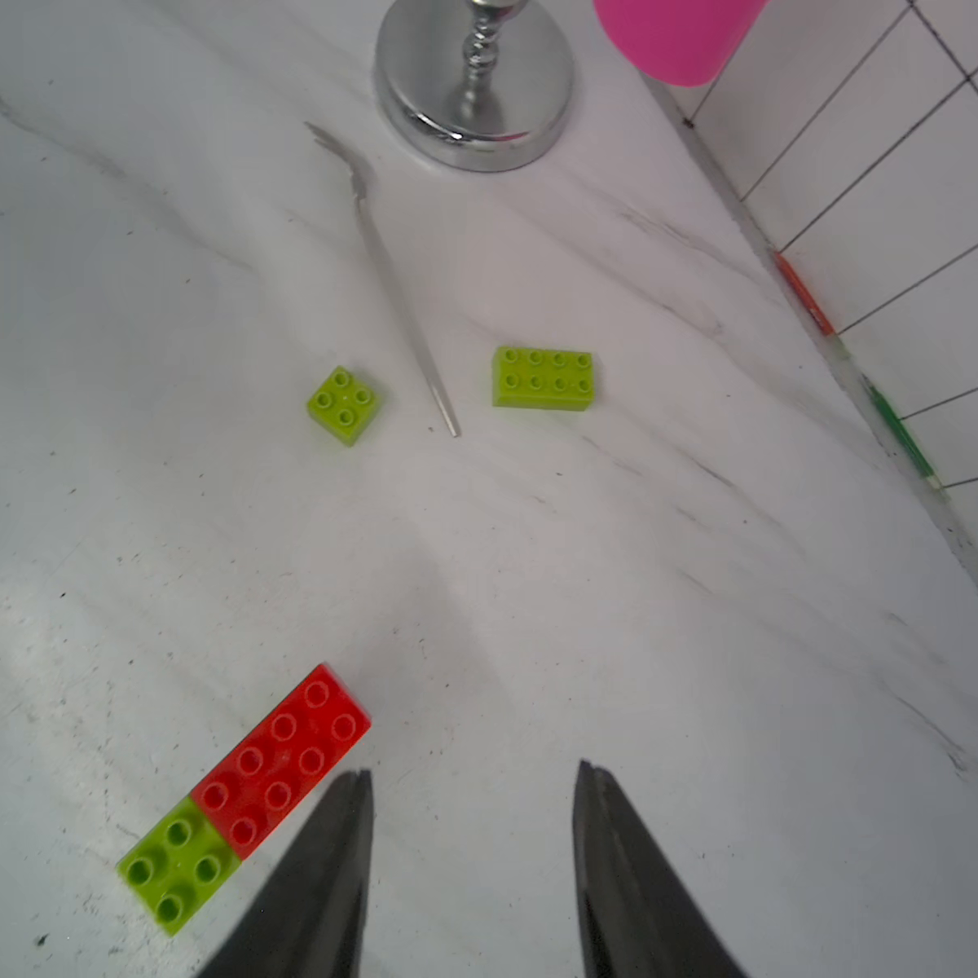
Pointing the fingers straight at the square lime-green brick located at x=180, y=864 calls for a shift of 0.108 m to the left and 0.116 m down.
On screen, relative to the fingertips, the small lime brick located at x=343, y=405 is higher.
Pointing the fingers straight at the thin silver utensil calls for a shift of 0.105 m to the left and 0.121 m up.
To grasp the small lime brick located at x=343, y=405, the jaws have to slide left.
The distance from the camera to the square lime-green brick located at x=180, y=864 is 0.200 m.
